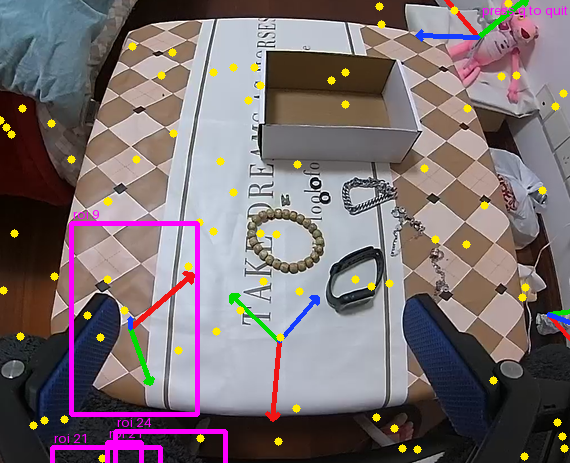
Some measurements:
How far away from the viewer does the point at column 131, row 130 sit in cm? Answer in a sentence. I'd say 41.5 centimeters.
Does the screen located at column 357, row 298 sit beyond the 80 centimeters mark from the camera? no
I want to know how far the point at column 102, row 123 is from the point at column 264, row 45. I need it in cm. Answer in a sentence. They're about 27.4 centimeters apart.
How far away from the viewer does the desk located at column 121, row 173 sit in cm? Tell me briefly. Maybe 39.3 centimeters.
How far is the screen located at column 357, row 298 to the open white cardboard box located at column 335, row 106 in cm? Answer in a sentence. I'd say 26.0 centimeters.
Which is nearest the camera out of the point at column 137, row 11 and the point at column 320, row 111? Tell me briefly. Should be the point at column 320, row 111.
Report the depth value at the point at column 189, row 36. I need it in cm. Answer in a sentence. The camera is 48.5 centimeters from the point at column 189, row 36.
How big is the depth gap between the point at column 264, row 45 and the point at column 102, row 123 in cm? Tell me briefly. Approximately 6.6 centimeters.
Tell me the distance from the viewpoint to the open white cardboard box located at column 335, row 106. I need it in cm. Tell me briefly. About 44.5 centimeters from the camera.
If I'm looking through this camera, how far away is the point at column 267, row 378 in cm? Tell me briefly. About 32.8 centimeters.
